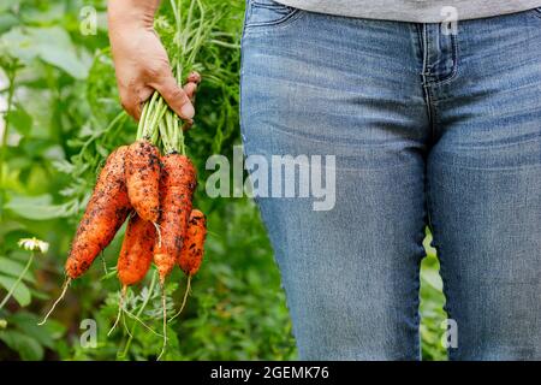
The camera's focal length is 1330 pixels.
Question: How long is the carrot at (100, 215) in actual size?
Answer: 0.16 m.

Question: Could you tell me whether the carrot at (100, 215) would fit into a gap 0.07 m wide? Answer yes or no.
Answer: Yes.

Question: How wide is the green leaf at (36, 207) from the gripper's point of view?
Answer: 0.04 m.

